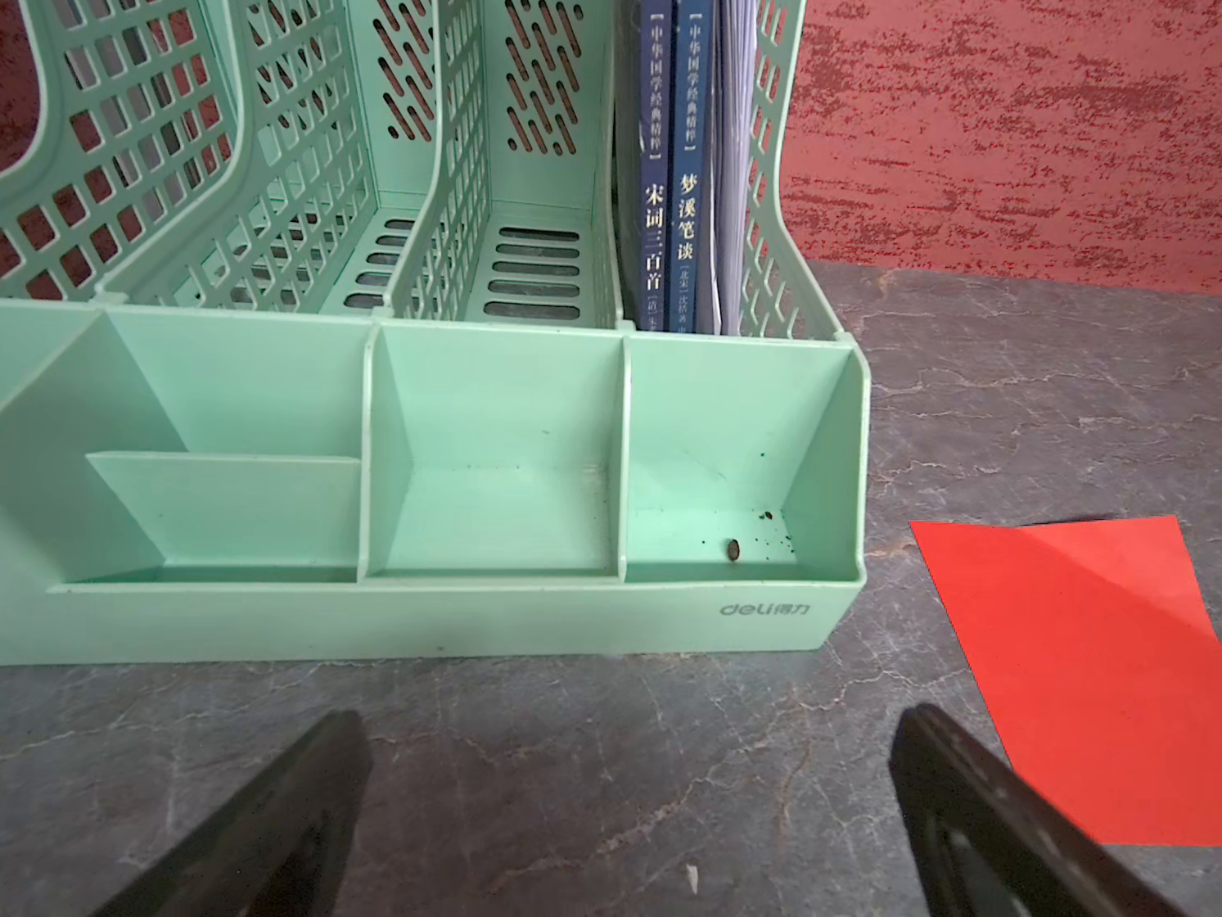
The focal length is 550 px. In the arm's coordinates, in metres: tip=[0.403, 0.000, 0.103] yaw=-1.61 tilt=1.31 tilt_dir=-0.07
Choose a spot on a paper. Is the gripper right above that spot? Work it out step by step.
Paper: at (1140, 730)
Where the gripper would land: (594, 873)
Gap right in the image ≈ 0.201 m
Gap up in the image ≈ 0.042 m
Image right, in the arm's axes = (cos(yaw), sin(yaw)) = (cos(-1.61), sin(-1.61)) = (-0.039, -0.999)
Image up, in the arm's axes = (-sin(yaw), cos(yaw)) = (0.999, -0.039)
Move = gap right × image right + gap up × image up = 0.201 × (-0.039, -0.999) + 0.042 × (0.999, -0.039) = (0.034, -0.202) m
Goal = tip + move = (0.403, 0.000) + (0.034, -0.202) = (0.437, -0.202) m
Distance to move = √(0.034² + (-0.202)²) = 0.205 m
Lined up (within 0.02 m)? 0.205 ≥ 0.02, so no
